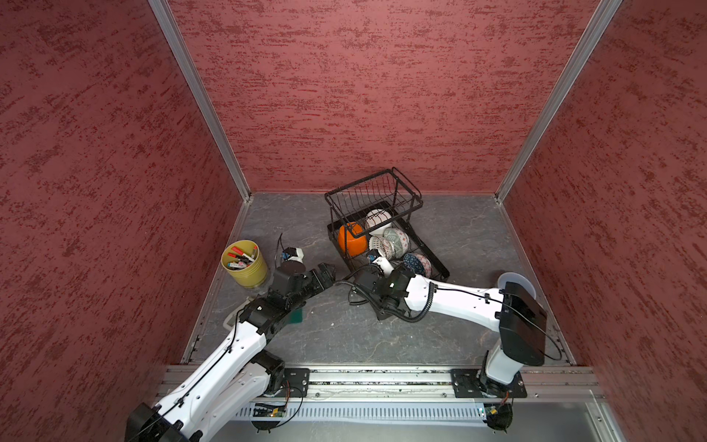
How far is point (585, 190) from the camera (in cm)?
80.9
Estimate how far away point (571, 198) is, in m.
0.862
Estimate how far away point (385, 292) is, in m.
0.573
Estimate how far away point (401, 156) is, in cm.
110.5
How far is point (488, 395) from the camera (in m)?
0.725
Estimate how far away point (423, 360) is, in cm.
79.6
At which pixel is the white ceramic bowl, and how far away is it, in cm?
(378, 220), 81.3 cm
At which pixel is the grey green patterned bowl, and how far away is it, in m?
(400, 241), 0.935 m
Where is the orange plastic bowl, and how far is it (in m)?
(352, 240), 0.951 m
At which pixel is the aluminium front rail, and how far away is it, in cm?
(396, 383), 76.2 cm
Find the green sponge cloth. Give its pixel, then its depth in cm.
(296, 315), 87.9 cm
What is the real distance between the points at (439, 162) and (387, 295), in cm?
74.2
